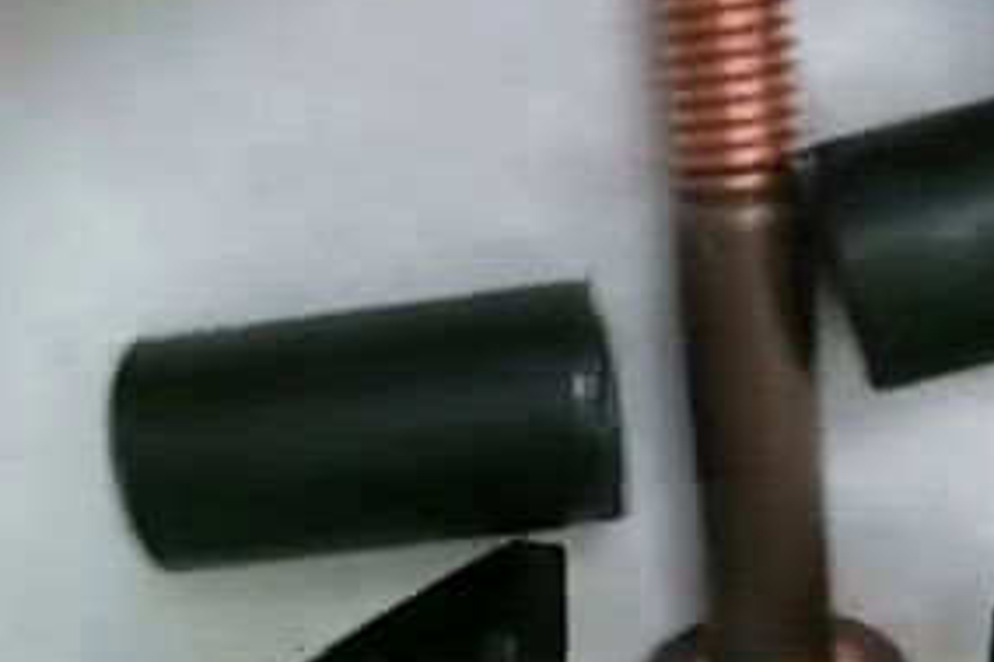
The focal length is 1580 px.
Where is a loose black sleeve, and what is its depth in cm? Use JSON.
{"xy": [369, 429], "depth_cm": 11.5}
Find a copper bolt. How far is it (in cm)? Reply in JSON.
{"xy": [729, 285], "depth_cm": 11.6}
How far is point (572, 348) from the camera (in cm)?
11.5
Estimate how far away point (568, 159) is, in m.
0.121
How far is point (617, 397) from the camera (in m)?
0.127
